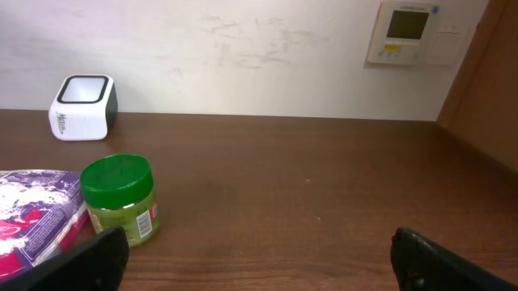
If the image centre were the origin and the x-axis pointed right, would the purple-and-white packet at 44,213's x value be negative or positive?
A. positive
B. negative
B.
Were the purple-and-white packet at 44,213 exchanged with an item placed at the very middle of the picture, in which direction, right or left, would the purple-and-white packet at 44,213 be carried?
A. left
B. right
B.
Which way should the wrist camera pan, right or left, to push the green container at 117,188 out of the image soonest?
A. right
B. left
A.
